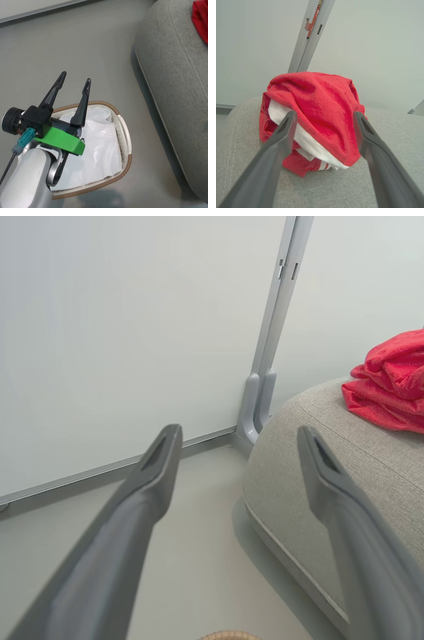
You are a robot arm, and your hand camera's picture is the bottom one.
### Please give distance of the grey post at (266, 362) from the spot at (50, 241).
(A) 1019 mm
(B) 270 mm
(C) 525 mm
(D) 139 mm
(C)

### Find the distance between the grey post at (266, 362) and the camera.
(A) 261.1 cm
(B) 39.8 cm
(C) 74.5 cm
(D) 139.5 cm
(C)

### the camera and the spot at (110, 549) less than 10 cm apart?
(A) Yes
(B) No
(A)

